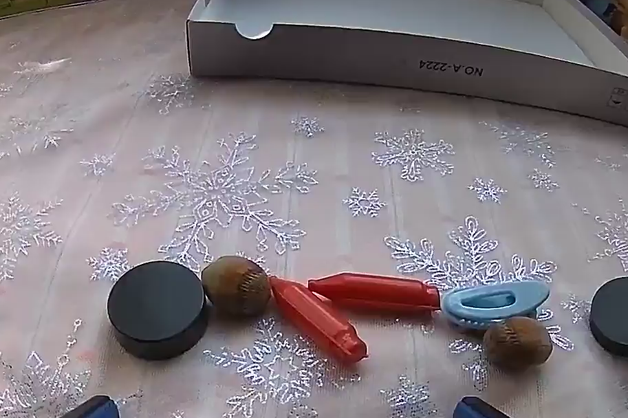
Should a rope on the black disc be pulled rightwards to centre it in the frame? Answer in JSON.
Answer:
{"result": "yes"}
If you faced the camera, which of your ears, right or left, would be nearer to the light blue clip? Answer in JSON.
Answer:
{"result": "left"}
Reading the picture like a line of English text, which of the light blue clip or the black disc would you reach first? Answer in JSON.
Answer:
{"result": "the black disc"}
